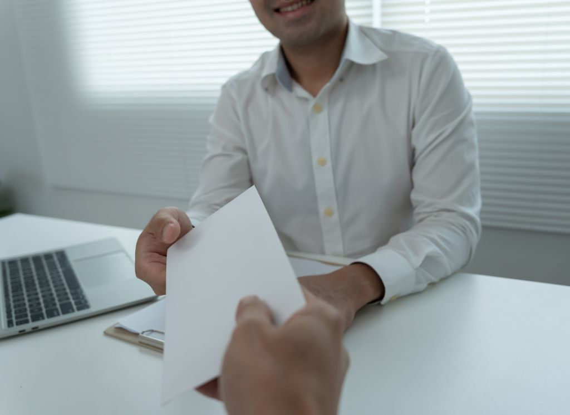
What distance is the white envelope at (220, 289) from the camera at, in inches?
The camera sees the white envelope at (220, 289) at a depth of 23.9 inches.
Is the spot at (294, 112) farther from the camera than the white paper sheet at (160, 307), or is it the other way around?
When the spot at (294, 112) and the white paper sheet at (160, 307) are compared by camera distance, the farther is the spot at (294, 112).
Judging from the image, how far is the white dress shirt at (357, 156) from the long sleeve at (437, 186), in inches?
Measured in 3D, the distance from the white dress shirt at (357, 156) to the long sleeve at (437, 186) is 7.4 inches.
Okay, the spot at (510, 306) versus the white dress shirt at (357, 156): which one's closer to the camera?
Between the white dress shirt at (357, 156) and the spot at (510, 306), the nearer to the camera turns out to be the spot at (510, 306).
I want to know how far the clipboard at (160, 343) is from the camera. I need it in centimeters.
In this image, the depth of the clipboard at (160, 343) is roughly 79.2 centimeters.
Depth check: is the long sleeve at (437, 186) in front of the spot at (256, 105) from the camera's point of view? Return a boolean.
True
